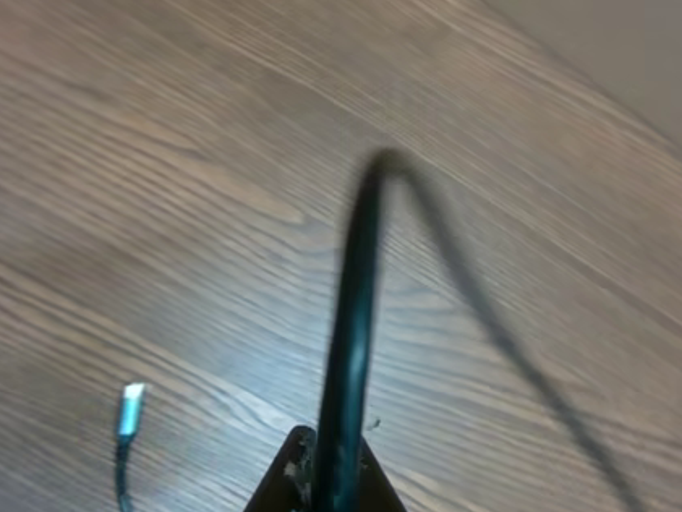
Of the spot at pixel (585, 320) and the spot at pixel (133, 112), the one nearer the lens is the spot at pixel (133, 112).
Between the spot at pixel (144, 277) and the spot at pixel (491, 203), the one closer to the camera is the spot at pixel (144, 277).
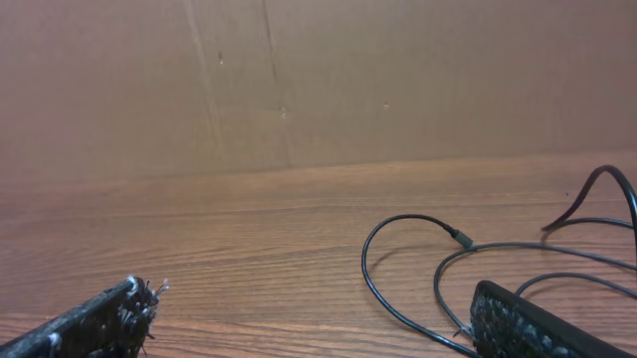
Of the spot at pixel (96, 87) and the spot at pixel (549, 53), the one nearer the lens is the spot at pixel (549, 53).
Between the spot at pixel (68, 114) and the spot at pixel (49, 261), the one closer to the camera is the spot at pixel (49, 261).
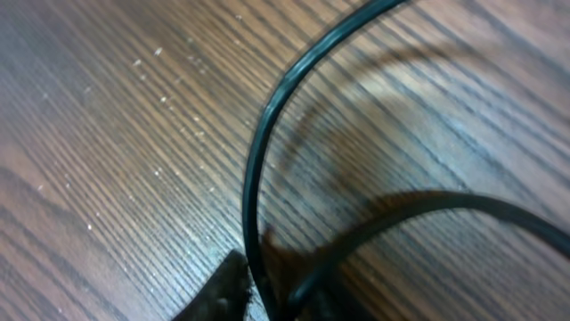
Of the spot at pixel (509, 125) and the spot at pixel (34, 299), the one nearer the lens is the spot at pixel (509, 125).
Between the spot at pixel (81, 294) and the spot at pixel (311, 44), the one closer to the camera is the spot at pixel (311, 44).
